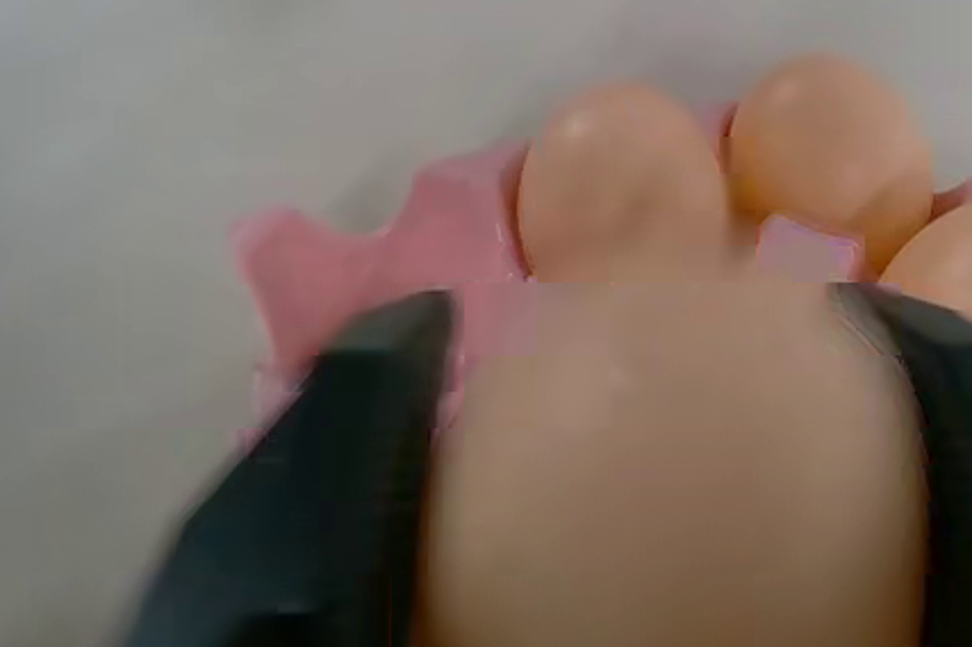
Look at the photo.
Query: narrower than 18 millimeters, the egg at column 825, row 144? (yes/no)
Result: No
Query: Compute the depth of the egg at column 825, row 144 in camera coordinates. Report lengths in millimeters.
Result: I'd say 150 millimeters.
